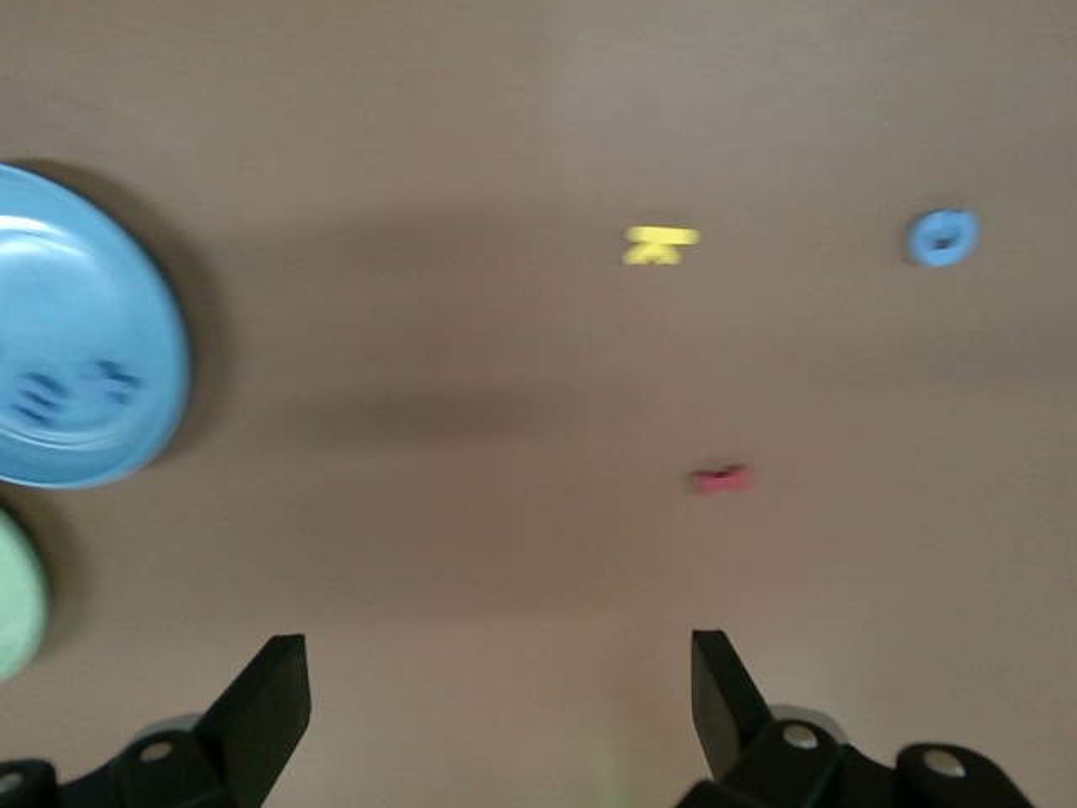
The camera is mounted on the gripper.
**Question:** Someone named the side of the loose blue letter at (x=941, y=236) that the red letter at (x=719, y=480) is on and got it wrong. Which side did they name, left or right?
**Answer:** right

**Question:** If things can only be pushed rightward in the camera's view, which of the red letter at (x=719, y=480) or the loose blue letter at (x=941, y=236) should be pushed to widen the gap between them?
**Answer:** the loose blue letter

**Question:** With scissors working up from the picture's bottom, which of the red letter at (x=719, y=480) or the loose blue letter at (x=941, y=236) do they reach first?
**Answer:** the red letter

